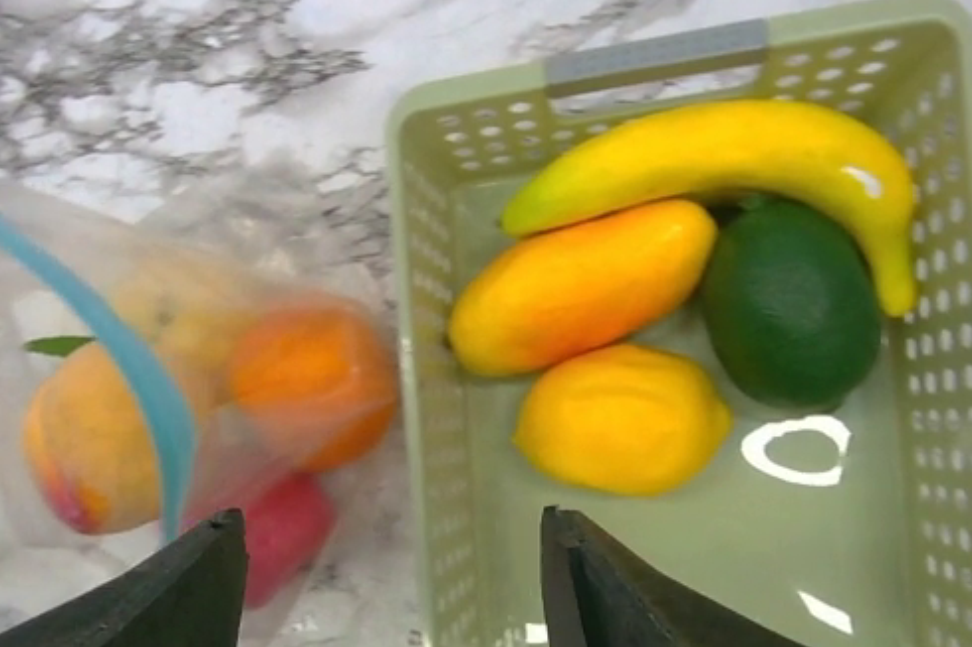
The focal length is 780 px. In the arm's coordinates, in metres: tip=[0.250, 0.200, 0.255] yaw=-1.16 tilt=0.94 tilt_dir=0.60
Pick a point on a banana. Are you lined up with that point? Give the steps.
Banana: pixel (719, 147)
Going straight down, the gripper lands at: (546, 491)
Offset right in the image ≈ 0.077 m
Offset up in the image ≈ 0.130 m
Image right, in the arm's axes = (cos(yaw), sin(yaw)) = (cos(-1.16), sin(-1.16)) = (0.399, -0.917)
Image up, in the arm's axes = (-sin(yaw), cos(yaw)) = (0.917, 0.399)
Move = offset right × image right + offset up × image up = 0.077 × (0.399, -0.917) + 0.130 × (0.917, 0.399) = (0.150, -0.019) m
Goal = tip + move = (0.250, 0.200) + (0.150, -0.019) = (0.400, 0.181) m
Distance to move = √(0.150² + (-0.019)²) = 0.151 m
Lined up (within 0.02 m)? 0.151 ≥ 0.02, so no
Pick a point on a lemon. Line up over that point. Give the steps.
Lemon: pixel (623, 419)
Going straight down, the gripper lands at: (546, 491)
Offset right in the image ≈ 0.039 m
Offset up in the image ≈ 0.029 m
Image right, in the arm's axes = (cos(yaw), sin(yaw)) = (cos(-1.16), sin(-1.16)) = (0.399, -0.917)
Image up, in the arm's axes = (-sin(yaw), cos(yaw)) = (0.917, 0.399)
Move = offset right × image right + offset up × image up = 0.039 × (0.399, -0.917) + 0.029 × (0.917, 0.399) = (0.042, -0.024) m
Goal = tip + move = (0.250, 0.200) + (0.042, -0.024) = (0.292, 0.176) m
Distance to move = √(0.042² + (-0.024)²) = 0.048 m
Lined up already (within 0.02 m)? 0.048 ≥ 0.02, so no
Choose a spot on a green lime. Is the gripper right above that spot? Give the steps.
Green lime: pixel (788, 302)
Going straight down, the gripper lands at: (546, 491)
Offset right in the image ≈ 0.099 m
Offset up in the image ≈ 0.070 m
Image right, in the arm's axes = (cos(yaw), sin(yaw)) = (cos(-1.16), sin(-1.16)) = (0.399, -0.917)
Image up, in the arm's axes = (-sin(yaw), cos(yaw)) = (0.917, 0.399)
Move = offset right × image right + offset up × image up = 0.099 × (0.399, -0.917) + 0.070 × (0.917, 0.399) = (0.104, -0.063) m
Goal = tip + move = (0.250, 0.200) + (0.104, -0.063) = (0.354, 0.137) m
Distance to move = √(0.104² + (-0.063)²) = 0.122 m
Lined up (within 0.02 m)? 0.122 ≥ 0.02, so no
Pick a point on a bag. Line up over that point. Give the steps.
Bag: pixel (84, 405)
Going straight down, the gripper lands at: (546, 491)
Offset right in the image ≈ -0.158 m
Offset up in the image ≈ 0.038 m
Image right, in the arm's axes = (cos(yaw), sin(yaw)) = (cos(-1.16), sin(-1.16)) = (0.399, -0.917)
Image up, in the arm's axes = (-sin(yaw), cos(yaw)) = (0.917, 0.399)
Move = offset right × image right + offset up × image up = -0.158 × (0.399, -0.917) + 0.038 × (0.917, 0.399) = (-0.028, 0.160) m
Goal = tip + move = (0.250, 0.200) + (-0.028, 0.160) = (0.222, 0.360) m
Distance to move = √((-0.028)² + 0.160²) = 0.162 m
Lined up already (within 0.02 m)? 0.162 ≥ 0.02, so no
